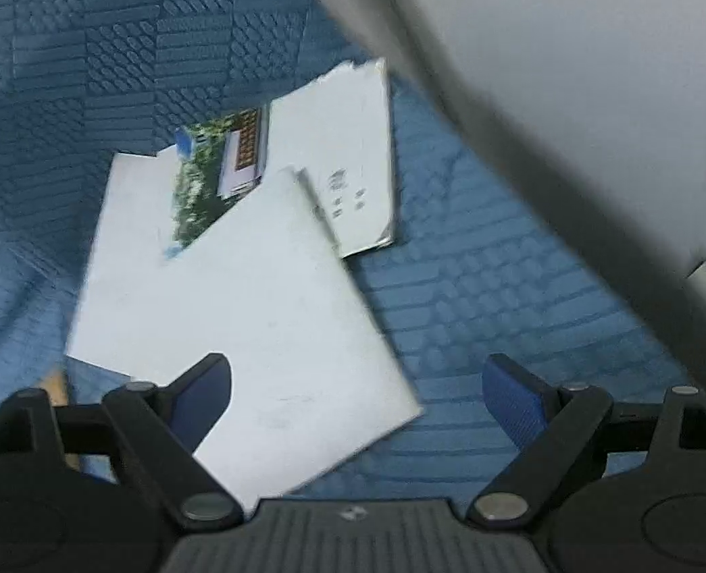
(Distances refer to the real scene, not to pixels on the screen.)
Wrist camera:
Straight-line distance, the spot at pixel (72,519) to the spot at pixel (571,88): 335 millimeters.
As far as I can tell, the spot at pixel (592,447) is 78 millimeters from the camera.
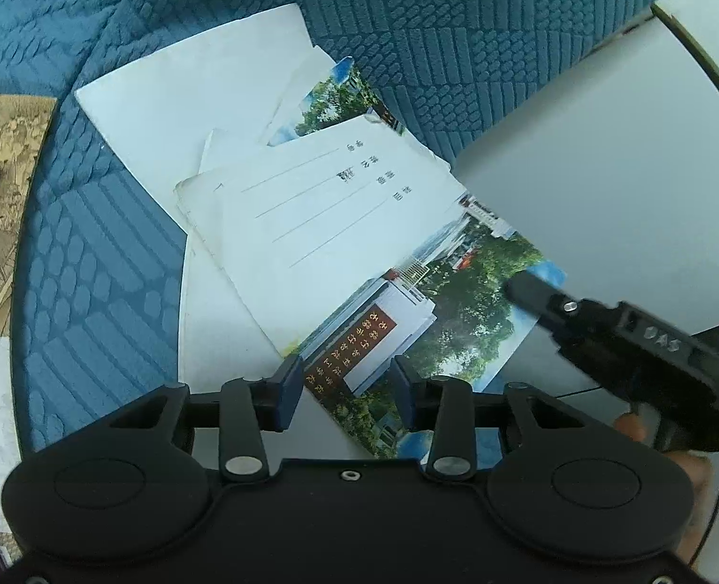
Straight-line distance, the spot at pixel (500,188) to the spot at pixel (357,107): 214 millimeters.
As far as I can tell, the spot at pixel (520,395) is 89 millimeters from the camera.
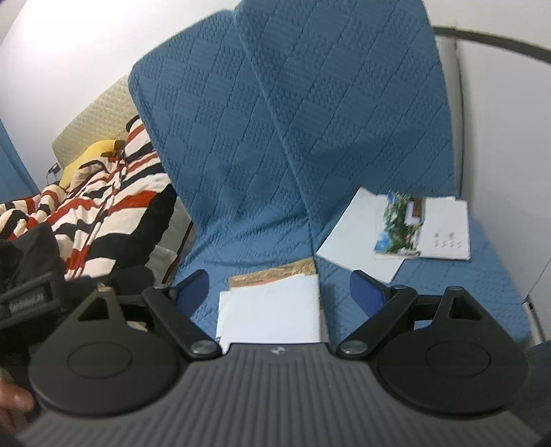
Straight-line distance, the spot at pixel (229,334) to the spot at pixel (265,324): 66 millimeters.
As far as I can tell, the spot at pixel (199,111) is 536 millimeters from the camera.
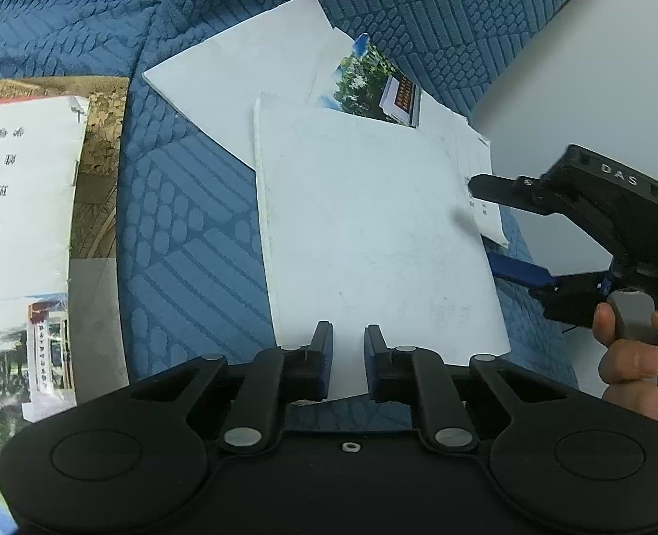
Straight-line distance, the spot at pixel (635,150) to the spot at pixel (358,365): 367 millimeters.
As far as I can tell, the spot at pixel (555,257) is 373 millimeters from the camera.
